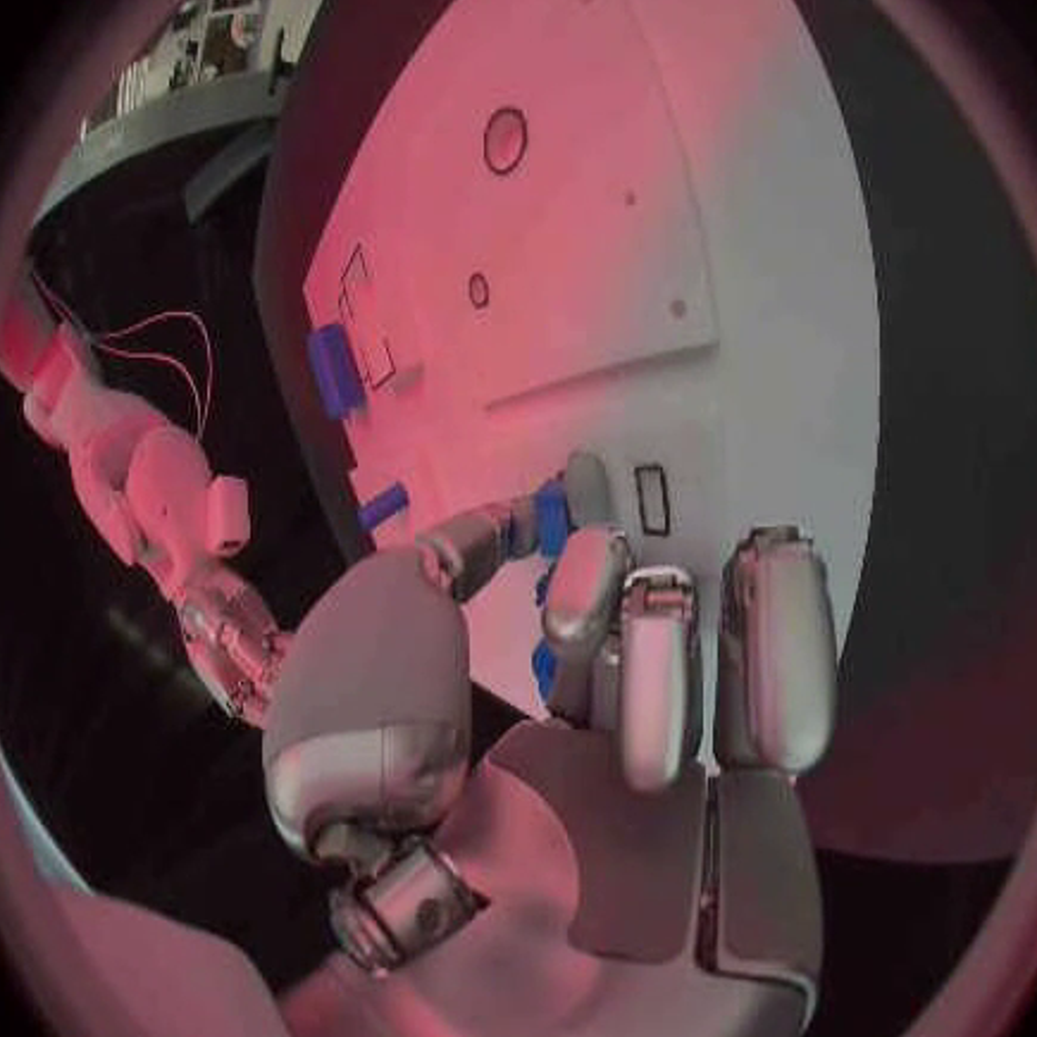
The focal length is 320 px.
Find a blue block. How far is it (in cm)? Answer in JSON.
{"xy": [332, 358], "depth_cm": 21.5}
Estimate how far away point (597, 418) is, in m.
0.123
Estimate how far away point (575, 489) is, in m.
0.127
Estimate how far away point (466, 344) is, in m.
0.146
